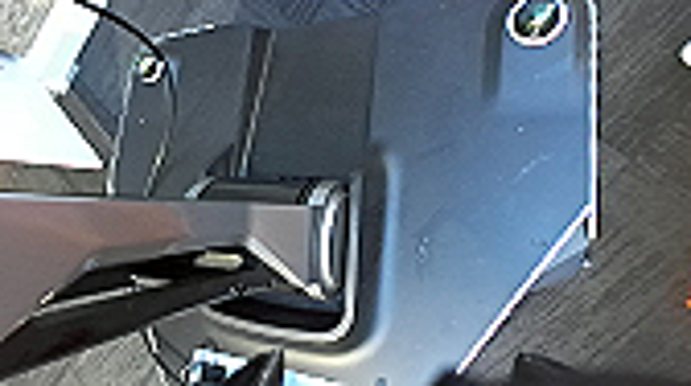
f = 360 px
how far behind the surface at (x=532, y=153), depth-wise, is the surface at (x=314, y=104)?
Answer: Roughly 12.5 centimetres
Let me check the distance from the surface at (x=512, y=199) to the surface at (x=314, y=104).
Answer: Roughly 28.6 centimetres
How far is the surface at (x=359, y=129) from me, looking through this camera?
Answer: Roughly 47.5 centimetres
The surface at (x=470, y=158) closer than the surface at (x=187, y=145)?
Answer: Yes
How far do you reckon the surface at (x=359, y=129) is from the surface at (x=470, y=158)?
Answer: Roughly 14.7 centimetres
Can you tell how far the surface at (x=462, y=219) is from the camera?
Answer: Roughly 39.9 centimetres
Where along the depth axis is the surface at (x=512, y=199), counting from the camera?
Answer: Roughly 38.6 centimetres
